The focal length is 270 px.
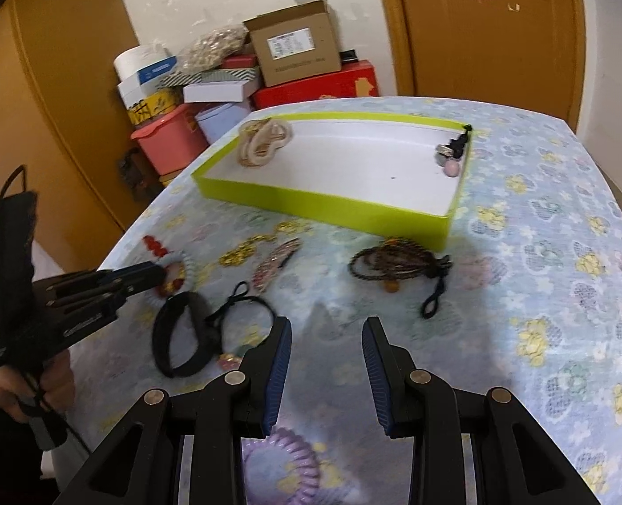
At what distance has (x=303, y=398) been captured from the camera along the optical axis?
13.4 centimetres

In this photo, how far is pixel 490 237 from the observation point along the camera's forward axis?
168 millimetres

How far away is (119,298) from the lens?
0.525 ft

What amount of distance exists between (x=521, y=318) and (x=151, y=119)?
1026 mm

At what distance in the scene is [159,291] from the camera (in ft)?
0.711

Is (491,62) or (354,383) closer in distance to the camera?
(354,383)

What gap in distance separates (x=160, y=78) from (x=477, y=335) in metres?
1.095

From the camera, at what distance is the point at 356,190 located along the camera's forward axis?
238mm

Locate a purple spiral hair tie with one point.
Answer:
[282, 477]

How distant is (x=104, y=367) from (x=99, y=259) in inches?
27.92

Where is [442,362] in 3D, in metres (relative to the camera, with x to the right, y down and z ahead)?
(0.070, 0.059, 0.126)

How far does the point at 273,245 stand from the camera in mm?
221

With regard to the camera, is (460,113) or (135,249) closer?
(135,249)

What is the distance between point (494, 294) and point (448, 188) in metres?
0.108

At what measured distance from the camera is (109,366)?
0.586 feet

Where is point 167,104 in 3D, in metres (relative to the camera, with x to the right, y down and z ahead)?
(-0.483, -0.490, 0.721)

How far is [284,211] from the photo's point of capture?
241 mm

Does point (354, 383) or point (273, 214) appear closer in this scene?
point (354, 383)
